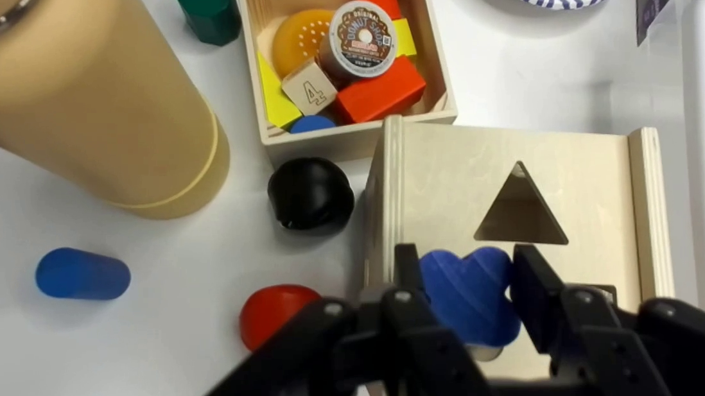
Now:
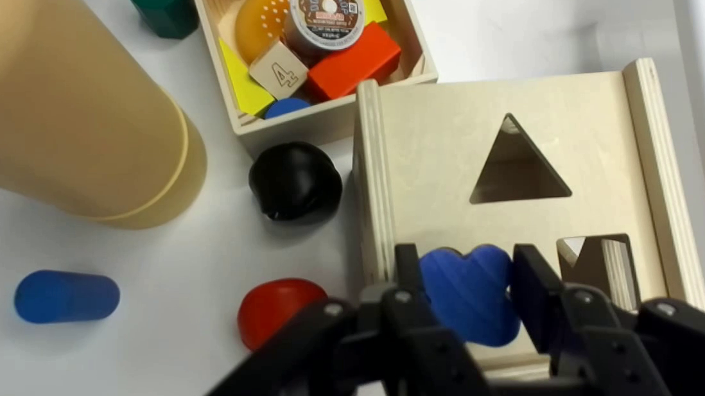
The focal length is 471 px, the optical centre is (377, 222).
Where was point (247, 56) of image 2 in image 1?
[281, 70]
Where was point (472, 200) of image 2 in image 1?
[476, 236]
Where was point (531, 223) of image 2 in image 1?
hidden
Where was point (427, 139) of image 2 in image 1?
[441, 175]
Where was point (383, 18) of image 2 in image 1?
[413, 52]
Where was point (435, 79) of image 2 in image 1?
[454, 117]
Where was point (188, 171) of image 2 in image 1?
[212, 172]
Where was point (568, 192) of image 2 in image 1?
[565, 241]
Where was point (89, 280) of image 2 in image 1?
[105, 262]
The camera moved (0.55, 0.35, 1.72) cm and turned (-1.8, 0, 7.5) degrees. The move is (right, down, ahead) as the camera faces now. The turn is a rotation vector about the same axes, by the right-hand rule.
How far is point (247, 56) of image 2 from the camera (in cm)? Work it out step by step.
In image 1: (281, 70)
Lens distortion: small
With the camera's turn undone = (281, 70) rotated by (1.8, 0, -7.5) degrees = (260, 68)
Parallax in x = 260 - 247 = 13 px
Pixels from centre = 260 - 377 = -117 px
Depth = (focal length * move right - pixels from centre * move ahead) / parallax = (471 * 0.55 - (-117) * 1.72) / 13 = (259.05 - (-201.24)) / 13 = 460.29 / 13 = 35.4 cm
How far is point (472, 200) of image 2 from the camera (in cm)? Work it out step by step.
In image 1: (476, 236)
Lens distortion: small
With the camera's turn undone = (476, 236) rotated by (1.8, 0, -7.5) degrees = (476, 208)
Parallax in y = 208 - 200 = 8 px, too small to triangulate
Estimated depth: about 21.9 cm
